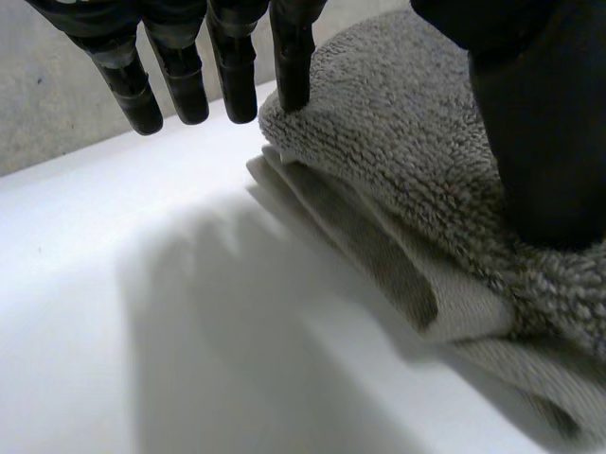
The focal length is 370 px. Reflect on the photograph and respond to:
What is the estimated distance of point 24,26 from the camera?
47.6cm

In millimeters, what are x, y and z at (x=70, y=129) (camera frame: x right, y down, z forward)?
(-340, -148, 537)

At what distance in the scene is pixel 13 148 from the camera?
1.678ft

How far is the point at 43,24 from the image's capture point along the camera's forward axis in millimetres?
485

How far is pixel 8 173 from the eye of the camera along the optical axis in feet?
1.694

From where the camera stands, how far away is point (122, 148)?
1.590 ft

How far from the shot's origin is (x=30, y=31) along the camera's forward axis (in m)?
0.481

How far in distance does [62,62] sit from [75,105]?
56mm

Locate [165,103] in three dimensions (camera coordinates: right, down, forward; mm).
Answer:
(-220, -202, 588)

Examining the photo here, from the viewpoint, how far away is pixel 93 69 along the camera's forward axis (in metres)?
0.527

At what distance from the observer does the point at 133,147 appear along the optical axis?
47.7cm

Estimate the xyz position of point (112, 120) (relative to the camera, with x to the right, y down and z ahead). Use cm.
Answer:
(-29.1, -16.7, 56.1)

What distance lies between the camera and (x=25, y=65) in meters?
0.488
